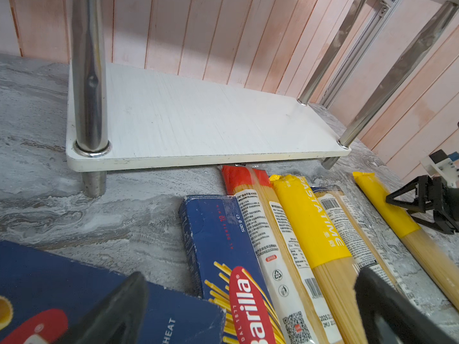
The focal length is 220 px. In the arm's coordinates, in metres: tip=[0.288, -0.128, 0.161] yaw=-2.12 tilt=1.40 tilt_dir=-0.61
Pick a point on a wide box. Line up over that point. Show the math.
Wide box: pixel (16, 269)
Going straight down, the gripper lands at: (203, 340)
Error right in the image: about -0.120 m
Error up in the image: about 0.022 m
Image right, in the arm's axes = (cos(yaw), sin(yaw)) = (cos(-2.12), sin(-2.12)) = (-0.522, -0.853)
Image up, in the arm's axes = (-sin(yaw), cos(yaw)) = (0.853, -0.522)
Move = error right * image right + error up * image up = -0.120 * (-0.522, -0.853) + 0.022 * (0.853, -0.522) = (0.081, 0.091) m
Target = tip + move = (0.288, -0.128) + (0.081, 0.091) = (0.369, -0.037) m
Distance to move = sqrt(0.081^2 + 0.091^2) = 0.122 m
Already lined up (within 0.02 m)? 0.122 >= 0.02, so no
